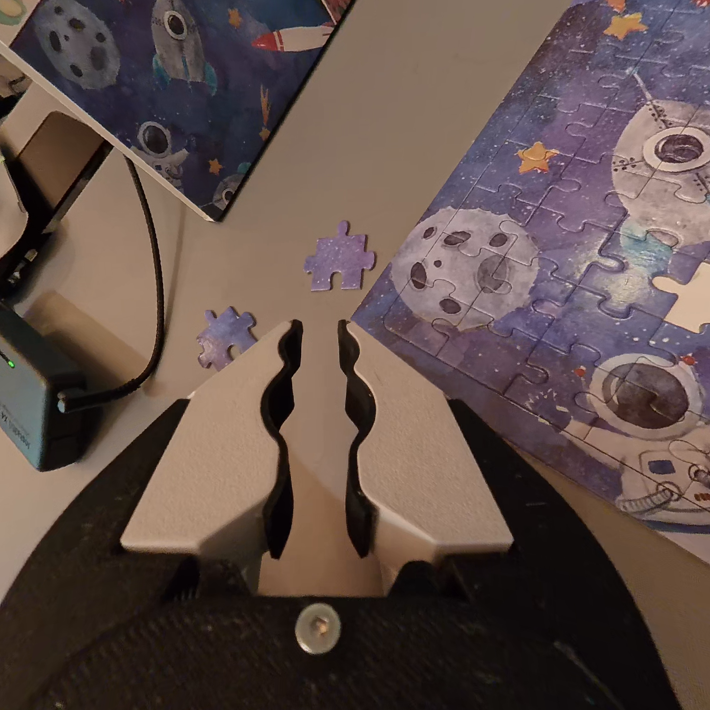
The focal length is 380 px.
farther object (the surface at (280, 17) | the surface at (675, 336)) - the surface at (280, 17)
nearer item, the surface at (35, 67) vs the surface at (384, 145) - the surface at (35, 67)
the surface at (180, 407) z-depth - 90 millimeters
camera depth of the surface at (436, 315) - 177 millimeters
lens-to-surface at (207, 93) distance - 206 millimeters
